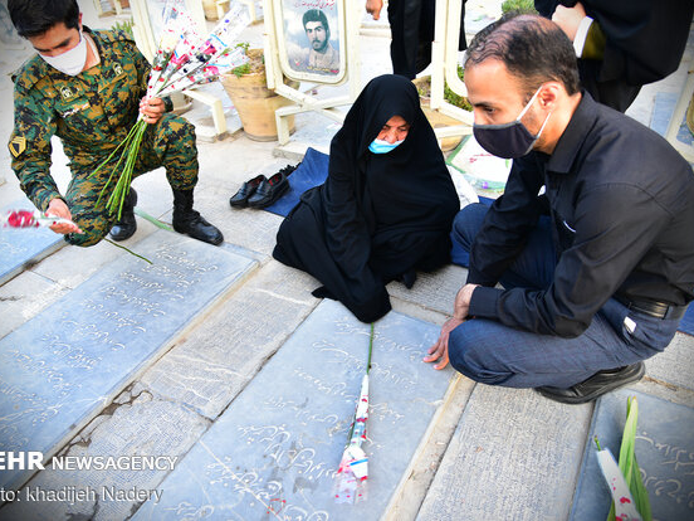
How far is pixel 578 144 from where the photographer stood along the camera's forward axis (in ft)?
4.85

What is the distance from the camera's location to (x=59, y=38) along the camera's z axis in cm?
212

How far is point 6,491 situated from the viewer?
5.50ft

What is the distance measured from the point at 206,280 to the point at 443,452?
1.50 meters

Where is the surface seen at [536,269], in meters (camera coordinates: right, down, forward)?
(0.83, 0.04, 2.09)

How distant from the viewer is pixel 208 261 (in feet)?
8.81

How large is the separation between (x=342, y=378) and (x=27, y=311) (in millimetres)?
1812

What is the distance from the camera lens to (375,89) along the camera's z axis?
7.16ft

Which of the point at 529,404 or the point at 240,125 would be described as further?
the point at 240,125

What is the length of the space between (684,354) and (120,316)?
8.77 ft

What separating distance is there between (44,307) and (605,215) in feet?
8.83

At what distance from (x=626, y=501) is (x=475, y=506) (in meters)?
0.47

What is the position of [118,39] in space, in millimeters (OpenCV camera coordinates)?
(-1247, -1205, 2503)

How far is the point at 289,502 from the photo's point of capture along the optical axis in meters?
1.61

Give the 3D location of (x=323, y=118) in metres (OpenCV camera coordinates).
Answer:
(-0.22, -1.35, 4.44)

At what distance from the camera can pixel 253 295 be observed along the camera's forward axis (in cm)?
251

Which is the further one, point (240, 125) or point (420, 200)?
point (240, 125)

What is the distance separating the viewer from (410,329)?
7.30 feet

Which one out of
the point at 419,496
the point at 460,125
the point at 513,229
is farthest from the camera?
the point at 460,125

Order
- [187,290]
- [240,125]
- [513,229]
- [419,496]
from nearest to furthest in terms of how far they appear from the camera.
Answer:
[419,496], [513,229], [187,290], [240,125]

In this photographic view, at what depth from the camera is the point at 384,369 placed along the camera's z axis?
2.04 m

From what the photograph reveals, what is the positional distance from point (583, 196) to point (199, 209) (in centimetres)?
255

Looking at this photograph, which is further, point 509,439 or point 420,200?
point 420,200
